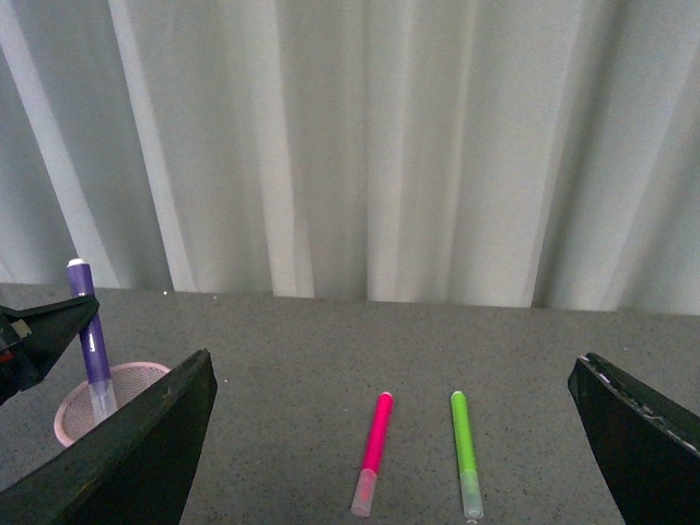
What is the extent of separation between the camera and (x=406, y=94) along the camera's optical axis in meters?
0.491

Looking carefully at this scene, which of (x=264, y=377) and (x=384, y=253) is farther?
(x=384, y=253)

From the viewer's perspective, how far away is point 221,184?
599 mm

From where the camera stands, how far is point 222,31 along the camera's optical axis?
501mm

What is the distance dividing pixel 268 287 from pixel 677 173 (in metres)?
0.571

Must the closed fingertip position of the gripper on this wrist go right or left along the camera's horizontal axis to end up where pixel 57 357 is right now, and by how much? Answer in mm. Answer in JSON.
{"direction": "left", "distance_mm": 212}

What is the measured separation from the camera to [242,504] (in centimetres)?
37.0

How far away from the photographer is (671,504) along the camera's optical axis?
72mm

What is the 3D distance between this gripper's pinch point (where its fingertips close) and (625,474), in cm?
5.1

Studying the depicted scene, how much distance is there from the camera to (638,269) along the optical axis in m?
0.604

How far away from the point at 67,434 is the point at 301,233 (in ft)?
1.177

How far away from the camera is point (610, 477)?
86 millimetres

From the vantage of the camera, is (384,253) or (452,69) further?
(384,253)

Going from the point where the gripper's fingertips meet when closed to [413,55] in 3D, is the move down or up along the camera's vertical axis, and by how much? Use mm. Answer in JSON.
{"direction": "up", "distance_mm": 254}

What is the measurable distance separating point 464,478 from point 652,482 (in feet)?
1.118

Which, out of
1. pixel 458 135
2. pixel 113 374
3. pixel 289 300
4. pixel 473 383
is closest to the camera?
pixel 113 374

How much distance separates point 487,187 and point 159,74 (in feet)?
1.371

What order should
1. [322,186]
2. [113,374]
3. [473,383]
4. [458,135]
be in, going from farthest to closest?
[322,186], [458,135], [473,383], [113,374]

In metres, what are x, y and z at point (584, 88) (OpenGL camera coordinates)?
(0.266, 0.204, -0.489)

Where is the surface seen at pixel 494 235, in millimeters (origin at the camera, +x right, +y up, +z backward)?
(194, 43, -583)

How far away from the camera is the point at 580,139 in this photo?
20.74 inches

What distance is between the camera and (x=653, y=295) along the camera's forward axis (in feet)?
2.047

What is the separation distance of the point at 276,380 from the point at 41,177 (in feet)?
1.498

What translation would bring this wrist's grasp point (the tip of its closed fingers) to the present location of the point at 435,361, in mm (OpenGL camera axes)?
(95, -90, -423)

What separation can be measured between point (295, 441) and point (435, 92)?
0.411 m

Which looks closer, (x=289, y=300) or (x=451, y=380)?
(x=451, y=380)

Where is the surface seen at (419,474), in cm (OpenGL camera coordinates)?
(6.3, -18.7, -39.3)
